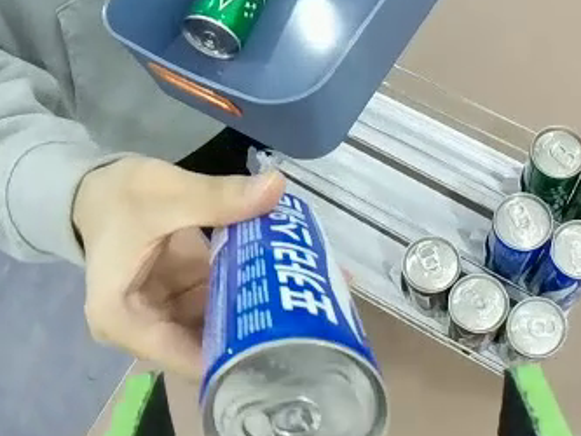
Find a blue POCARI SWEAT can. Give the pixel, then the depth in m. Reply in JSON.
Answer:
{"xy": [283, 347], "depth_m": 0.181}

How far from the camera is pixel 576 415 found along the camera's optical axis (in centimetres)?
57.1

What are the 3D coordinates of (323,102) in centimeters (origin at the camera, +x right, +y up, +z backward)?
(2.1, 7.4, -39.4)

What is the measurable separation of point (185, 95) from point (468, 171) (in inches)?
13.88

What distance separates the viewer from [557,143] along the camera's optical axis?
20.63 inches

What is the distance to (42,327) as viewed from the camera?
1736 mm

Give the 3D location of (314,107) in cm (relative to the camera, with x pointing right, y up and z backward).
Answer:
(1.5, 7.0, -39.2)

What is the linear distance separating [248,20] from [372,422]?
1.216 feet

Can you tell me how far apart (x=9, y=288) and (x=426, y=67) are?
5.057ft

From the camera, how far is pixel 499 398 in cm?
59.6

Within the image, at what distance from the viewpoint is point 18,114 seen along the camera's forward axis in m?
0.384

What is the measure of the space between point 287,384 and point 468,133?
1.870 ft

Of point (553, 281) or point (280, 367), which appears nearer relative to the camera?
point (280, 367)

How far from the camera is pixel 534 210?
509 millimetres

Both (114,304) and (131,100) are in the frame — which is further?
(131,100)

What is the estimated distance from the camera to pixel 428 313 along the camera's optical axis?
2.029 ft

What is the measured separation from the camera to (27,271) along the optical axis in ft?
5.949

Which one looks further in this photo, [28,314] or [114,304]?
[28,314]
